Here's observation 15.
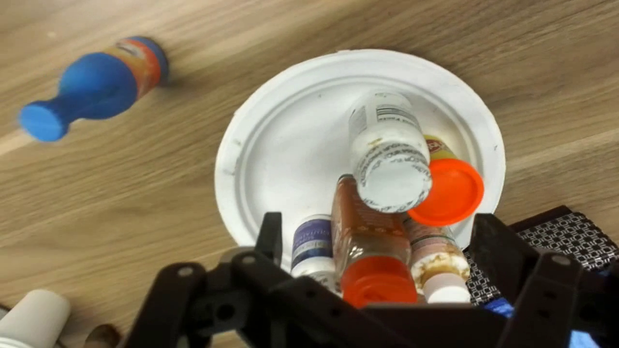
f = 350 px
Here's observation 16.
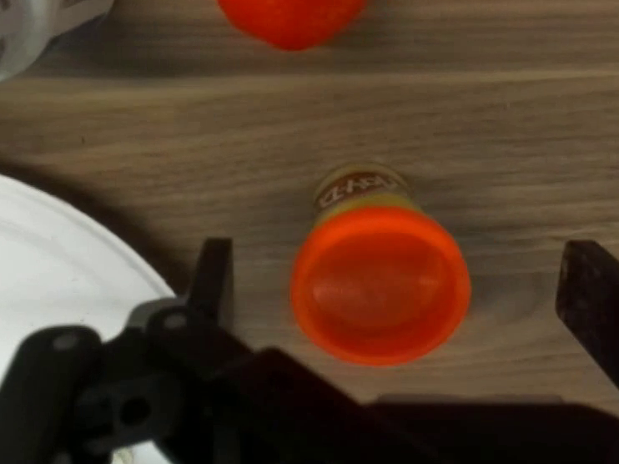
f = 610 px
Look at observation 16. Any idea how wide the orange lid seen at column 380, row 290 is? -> My estimate is 5.0cm.
